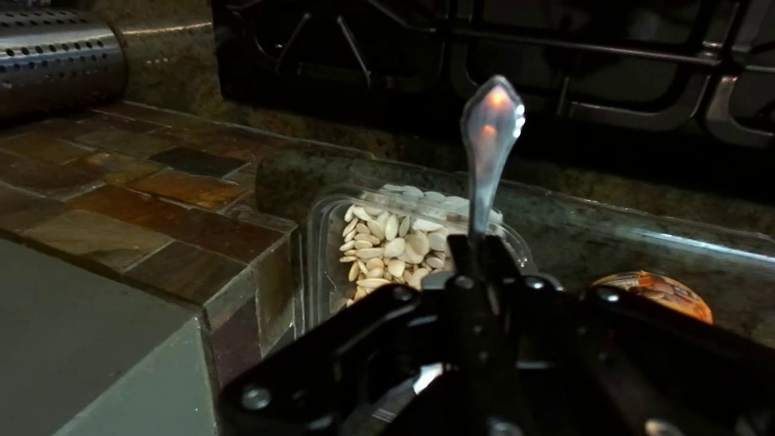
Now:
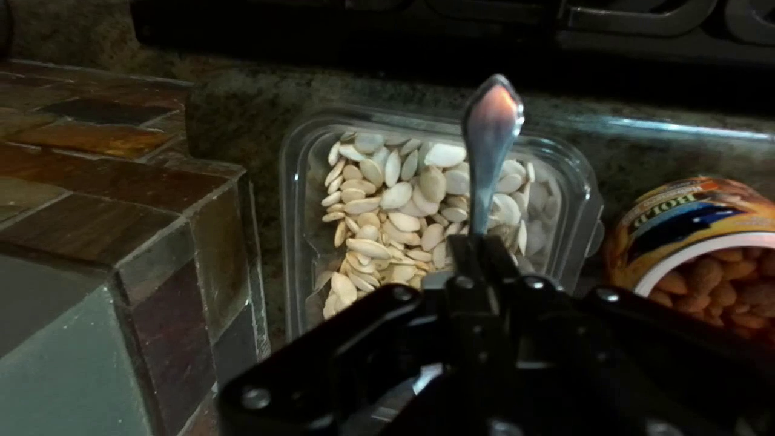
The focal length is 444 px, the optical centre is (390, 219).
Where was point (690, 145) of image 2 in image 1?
[635, 246]
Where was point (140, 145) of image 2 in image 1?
[221, 197]
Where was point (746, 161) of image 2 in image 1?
[679, 263]
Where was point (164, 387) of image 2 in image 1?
hidden
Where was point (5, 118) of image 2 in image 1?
[125, 166]
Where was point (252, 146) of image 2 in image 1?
[303, 208]
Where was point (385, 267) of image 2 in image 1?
hidden
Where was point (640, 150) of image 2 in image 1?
[597, 245]
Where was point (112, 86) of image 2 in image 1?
[200, 134]
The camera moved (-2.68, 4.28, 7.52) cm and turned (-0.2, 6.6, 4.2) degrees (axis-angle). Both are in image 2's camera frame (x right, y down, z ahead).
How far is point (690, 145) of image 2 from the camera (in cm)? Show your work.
Same point in image 1: (635, 246)
Lens distortion: small
Without the rotation = (635, 246) rotated by (0.2, -6.6, -4.2) degrees = (573, 228)
Parallax in x = 573 - 690 = -117 px
Pixels from centre = 573 - 390 = 183 px
Depth = (focal length * move right - pixels from centre * move ahead) / parallax = (444 * (-2.68) - 183 * 7.52) / (-117) = (-1189.92 - 1376.16) / (-117) = -2566.08 / (-117) = 21.9 cm
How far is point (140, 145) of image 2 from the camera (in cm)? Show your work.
Same point in image 1: (221, 197)
Lens distortion: small
Without the rotation = (221, 197) rotated by (0.2, -6.6, -4.2) degrees = (158, 209)
Parallax in y = 209 - 145 = 64 px
Pixels from centre = 209 - 219 = -10 px
Depth = (focal length * move down - pixels from centre * move ahead) / parallax = (444 * 4.28 - (-10) * 7.52) / 64 = (1900.32 - (-75.2)) / 64 = 1975.52 / 64 = 30.9 cm
